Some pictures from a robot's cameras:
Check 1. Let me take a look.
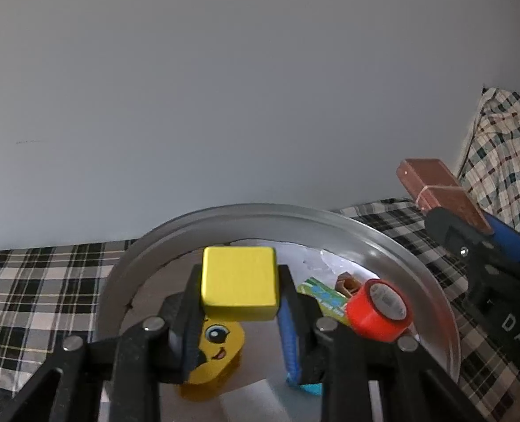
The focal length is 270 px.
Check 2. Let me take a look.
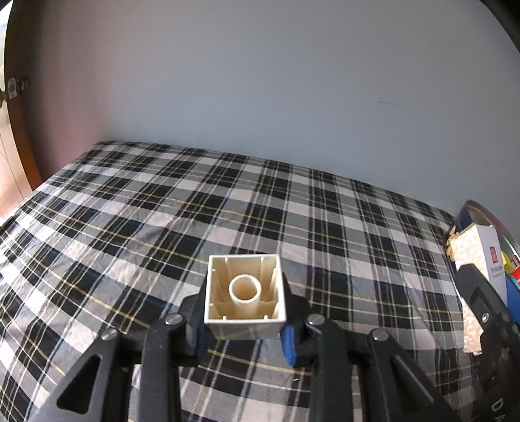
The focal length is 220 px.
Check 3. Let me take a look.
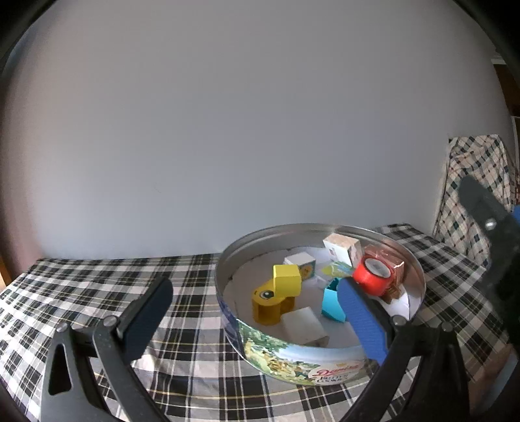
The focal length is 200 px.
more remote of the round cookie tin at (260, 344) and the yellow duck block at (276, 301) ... the yellow duck block
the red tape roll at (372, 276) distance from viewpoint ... 198 mm
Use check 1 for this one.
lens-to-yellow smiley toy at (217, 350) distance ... 160 mm
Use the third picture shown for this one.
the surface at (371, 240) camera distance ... 289 mm
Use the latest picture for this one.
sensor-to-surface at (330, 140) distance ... 368 mm
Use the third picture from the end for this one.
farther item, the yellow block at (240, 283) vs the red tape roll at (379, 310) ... the red tape roll
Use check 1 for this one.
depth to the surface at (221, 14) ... 230 mm
